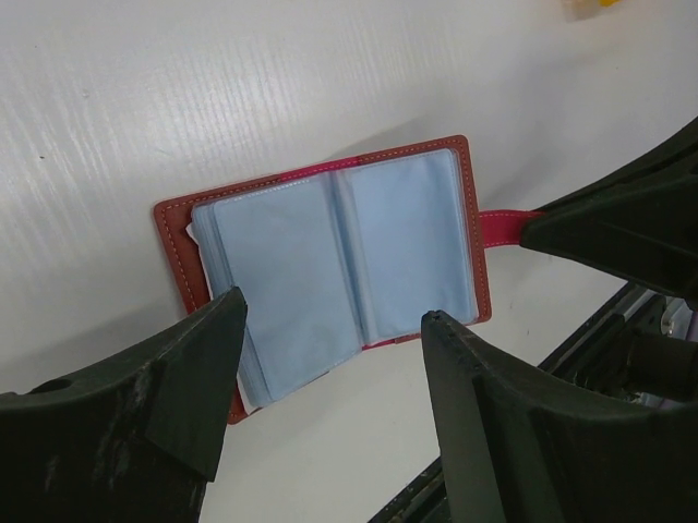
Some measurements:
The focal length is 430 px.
I want to know how far pixel [87, 19] is from the camera. I need it in mm.

It's about 151 mm away.

How far back from the lens is pixel [88, 145], in mm?

Roughly 155 mm from the viewpoint.

What's the depth of pixel [38, 129] in this frame, in mm?

It's about 146 mm away.

I'd like to know which is nearer the camera: pixel [314, 28] or pixel [129, 353].

Pixel [129, 353] is the nearer one.

